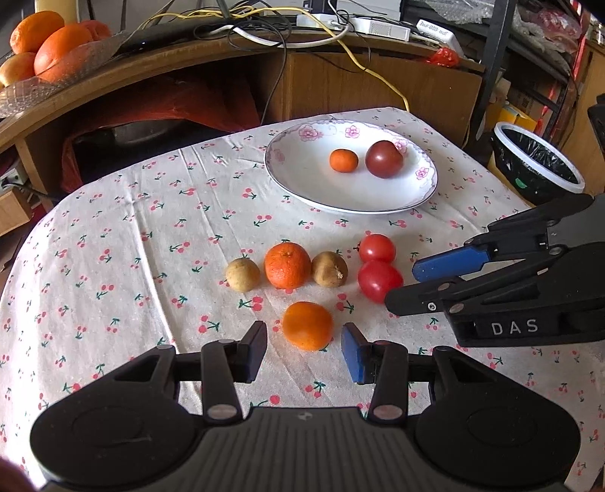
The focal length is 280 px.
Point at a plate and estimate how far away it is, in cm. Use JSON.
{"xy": [297, 158], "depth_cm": 30.7}
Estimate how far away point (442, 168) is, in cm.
33.1
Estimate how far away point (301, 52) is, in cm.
31.8
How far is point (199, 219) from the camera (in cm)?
25.5
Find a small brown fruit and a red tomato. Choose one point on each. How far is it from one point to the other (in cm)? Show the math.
Small brown fruit: pixel (328, 267), depth ≈ 20.3 cm
Red tomato: pixel (377, 277), depth ≈ 19.6 cm
Gap in the image plane ≈ 3.5 cm
Depth gap = 20.3 - 19.6 = 0.7 cm
Total distance = sqrt(gap in the image plane^2 + depth gap^2) = sqrt(3.5^2 + 0.7^2) = 3.6 cm
